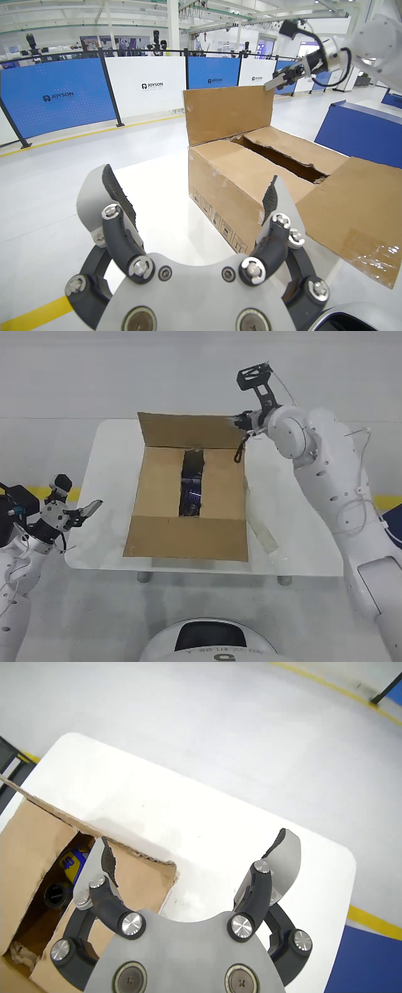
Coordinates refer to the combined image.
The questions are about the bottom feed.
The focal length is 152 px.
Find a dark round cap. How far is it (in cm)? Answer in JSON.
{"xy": [55, 896], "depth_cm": 31.4}
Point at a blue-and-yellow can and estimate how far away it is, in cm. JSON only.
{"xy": [70, 863], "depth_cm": 32.1}
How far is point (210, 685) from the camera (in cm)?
147.8
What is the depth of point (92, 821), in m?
0.42
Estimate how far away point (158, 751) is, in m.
1.27
